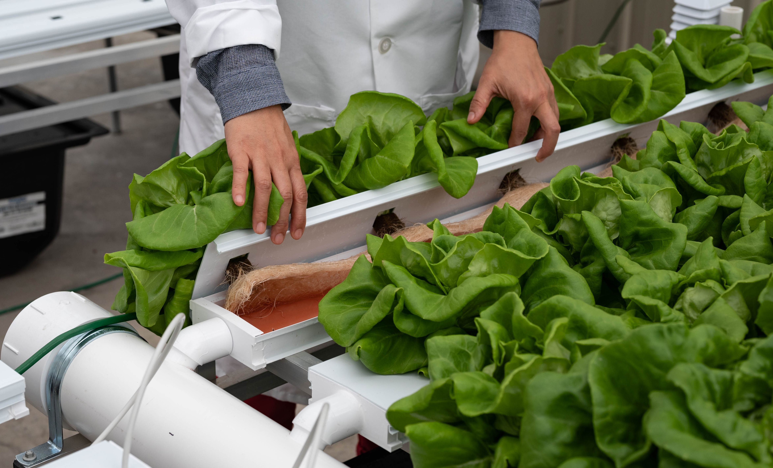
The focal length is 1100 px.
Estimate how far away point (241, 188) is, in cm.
129.9
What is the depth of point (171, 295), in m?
1.350
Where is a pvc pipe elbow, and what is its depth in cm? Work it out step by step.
Pixel: (335, 421)
Opposite edges: (290, 432), (362, 408)
Span in pixels = sqrt((362 - 290)**2 + (432 - 408)**2) = 76 px
Physical span ~ 8.0 cm
Depth = focal length * physical span / span in pixels = 1100 * 8.0 / 76 = 115.8 cm
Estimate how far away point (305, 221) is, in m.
1.357
